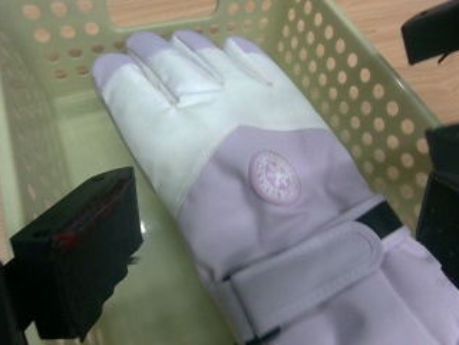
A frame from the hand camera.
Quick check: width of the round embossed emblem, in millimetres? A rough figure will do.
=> 29
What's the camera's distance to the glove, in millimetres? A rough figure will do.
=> 134
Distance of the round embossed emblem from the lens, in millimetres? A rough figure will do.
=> 152
